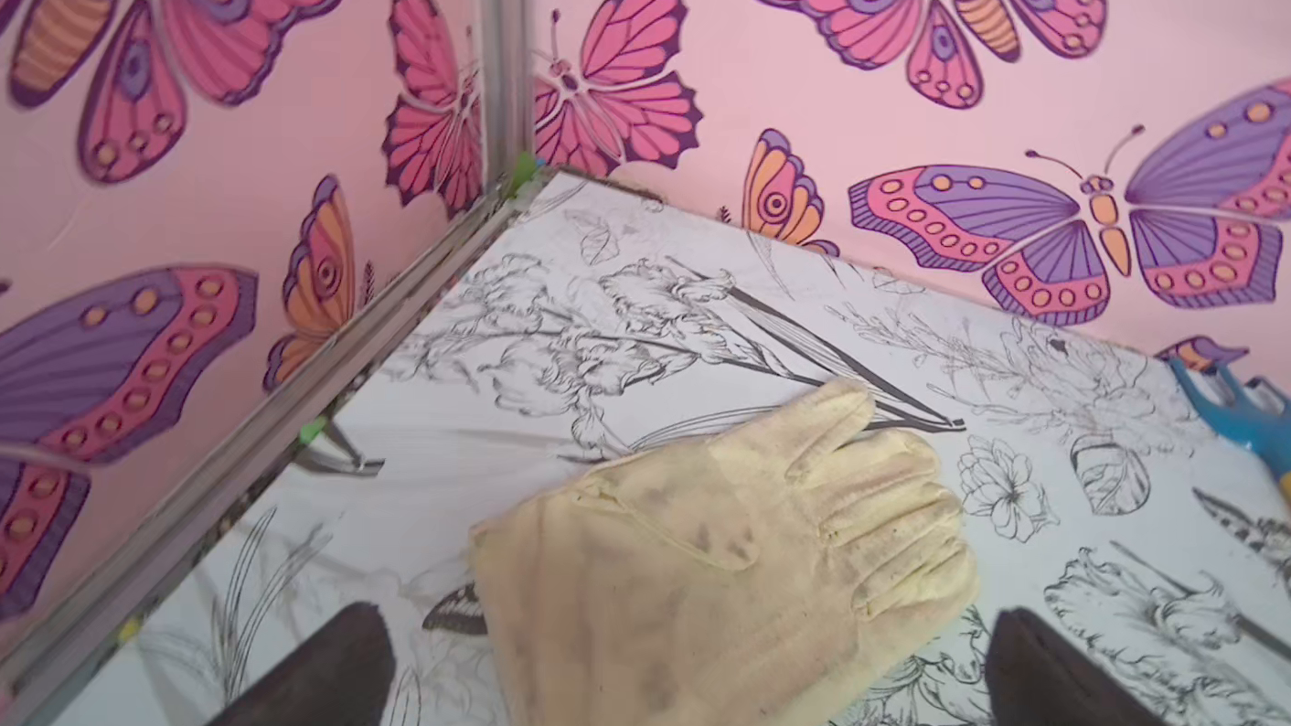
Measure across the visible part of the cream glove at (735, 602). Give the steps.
Actual size ~ 22.7 cm
Opposite edges: (508, 709), (955, 499)
Size in the image = sqrt((955 - 508)**2 + (709 - 499)**2) = 494 px
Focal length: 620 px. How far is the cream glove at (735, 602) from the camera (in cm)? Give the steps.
Distance = focal length * actual size / size in the image = 620 * 22.7 / 494 = 28.5 cm
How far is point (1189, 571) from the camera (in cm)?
33.0
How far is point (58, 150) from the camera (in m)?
0.23
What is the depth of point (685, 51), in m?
0.48
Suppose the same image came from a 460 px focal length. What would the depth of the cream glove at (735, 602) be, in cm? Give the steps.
Distance = focal length * actual size / size in the image = 460 * 22.7 / 494 = 21.1 cm
